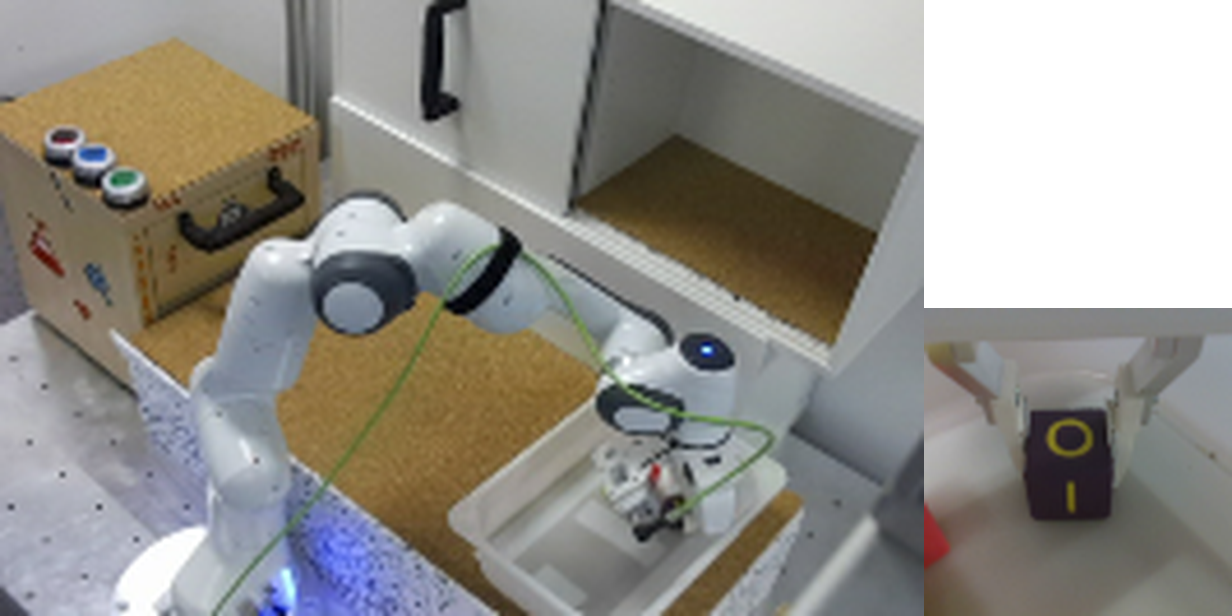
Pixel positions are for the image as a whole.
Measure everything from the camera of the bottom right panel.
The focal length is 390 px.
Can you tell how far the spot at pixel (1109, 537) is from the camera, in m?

0.170 meters

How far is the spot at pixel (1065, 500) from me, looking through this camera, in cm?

17.1 centimeters

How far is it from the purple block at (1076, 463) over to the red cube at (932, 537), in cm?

6.2 centimeters

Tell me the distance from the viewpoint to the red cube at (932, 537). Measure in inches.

5.8 inches

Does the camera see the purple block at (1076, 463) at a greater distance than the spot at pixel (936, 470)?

no

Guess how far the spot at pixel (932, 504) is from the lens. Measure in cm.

17.9 centimeters

